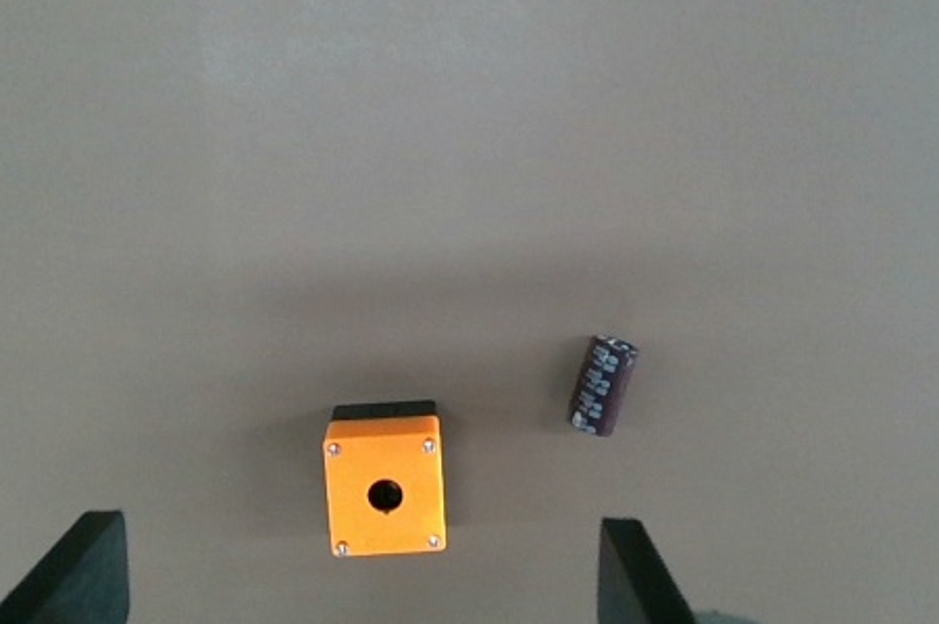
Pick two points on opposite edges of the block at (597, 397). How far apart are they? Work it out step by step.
True size ≈ 6.4 cm
Opposite edges: (586, 431), (616, 340)
Size in pixels = √((616 − 586)² + (431 − 340)²) = 96 px
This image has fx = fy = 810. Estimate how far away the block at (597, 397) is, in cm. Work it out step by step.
Depth = focal length × true size / size in pixels = 810 × 6.4 / 96 = 54.0 cm
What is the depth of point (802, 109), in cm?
52.7
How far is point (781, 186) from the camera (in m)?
0.535
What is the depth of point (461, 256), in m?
0.540
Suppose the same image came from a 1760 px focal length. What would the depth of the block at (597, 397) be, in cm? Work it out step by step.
Depth = focal length × true size / size in pixels = 1760 × 6.4 / 96 = 117.3 cm
